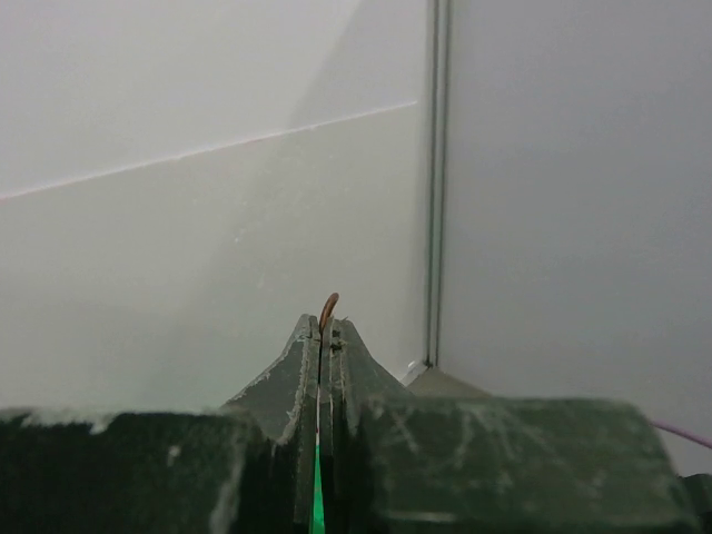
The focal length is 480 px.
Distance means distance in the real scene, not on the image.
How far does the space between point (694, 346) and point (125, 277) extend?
0.827m

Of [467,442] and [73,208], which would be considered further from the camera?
[73,208]

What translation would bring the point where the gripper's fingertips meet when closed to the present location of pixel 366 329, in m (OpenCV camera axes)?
(0.028, 0.101, 0.770)

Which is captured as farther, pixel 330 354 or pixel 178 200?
pixel 178 200

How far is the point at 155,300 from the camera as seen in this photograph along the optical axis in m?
0.569

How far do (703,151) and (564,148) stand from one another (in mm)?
184

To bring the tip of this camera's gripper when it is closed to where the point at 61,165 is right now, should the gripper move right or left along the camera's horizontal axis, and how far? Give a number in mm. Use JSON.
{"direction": "left", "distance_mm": 280}

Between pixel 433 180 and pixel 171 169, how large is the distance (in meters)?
0.551

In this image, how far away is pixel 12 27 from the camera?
1.314ft

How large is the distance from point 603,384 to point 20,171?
0.932 meters

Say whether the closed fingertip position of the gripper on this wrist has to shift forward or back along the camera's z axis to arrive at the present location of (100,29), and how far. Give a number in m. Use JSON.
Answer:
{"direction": "forward", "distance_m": 0.303}

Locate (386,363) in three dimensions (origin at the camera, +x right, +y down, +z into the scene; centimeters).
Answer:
(6.3, 20.2, 101.5)

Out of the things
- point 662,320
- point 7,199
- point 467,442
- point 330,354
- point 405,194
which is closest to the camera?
point 467,442

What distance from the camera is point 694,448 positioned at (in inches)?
31.90

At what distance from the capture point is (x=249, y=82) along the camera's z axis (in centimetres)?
59.3

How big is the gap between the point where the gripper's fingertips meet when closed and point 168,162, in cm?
46.2

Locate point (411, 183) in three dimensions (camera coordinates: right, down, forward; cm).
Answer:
(10.3, -15.8, 91.2)

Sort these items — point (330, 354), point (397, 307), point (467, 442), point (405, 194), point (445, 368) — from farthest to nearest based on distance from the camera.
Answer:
point (445, 368), point (397, 307), point (405, 194), point (330, 354), point (467, 442)

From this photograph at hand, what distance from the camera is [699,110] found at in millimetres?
656

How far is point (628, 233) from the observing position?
76.7 centimetres

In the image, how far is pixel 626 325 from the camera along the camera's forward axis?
0.818 meters

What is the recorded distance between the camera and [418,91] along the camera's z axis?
85.9cm

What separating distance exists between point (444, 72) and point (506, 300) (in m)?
0.446

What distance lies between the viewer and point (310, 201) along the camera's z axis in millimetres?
726

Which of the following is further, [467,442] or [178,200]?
[178,200]

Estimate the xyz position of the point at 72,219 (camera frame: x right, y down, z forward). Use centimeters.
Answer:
(-28.9, -4.8, 47.6)

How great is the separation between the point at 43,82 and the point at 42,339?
0.254 metres
